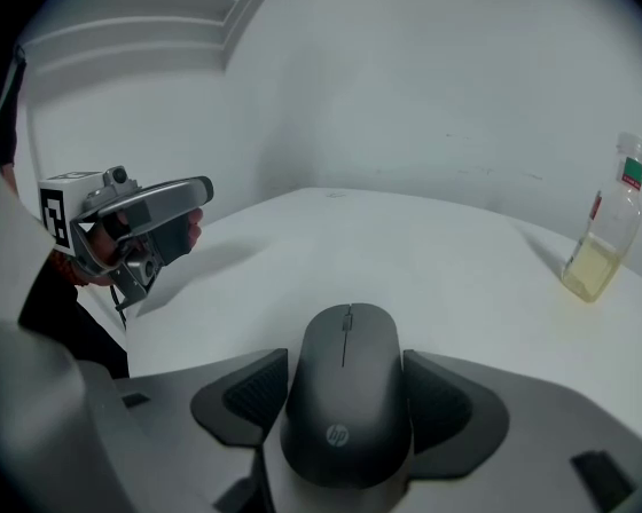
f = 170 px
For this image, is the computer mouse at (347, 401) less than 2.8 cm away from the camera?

No.

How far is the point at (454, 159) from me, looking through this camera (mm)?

About 387 mm.

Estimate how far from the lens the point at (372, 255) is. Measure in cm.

About 21.2 cm.

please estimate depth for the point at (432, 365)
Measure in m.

About 0.058 m.

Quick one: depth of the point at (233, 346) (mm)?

About 126 mm.

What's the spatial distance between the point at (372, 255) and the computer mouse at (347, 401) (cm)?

About 17.2 cm.

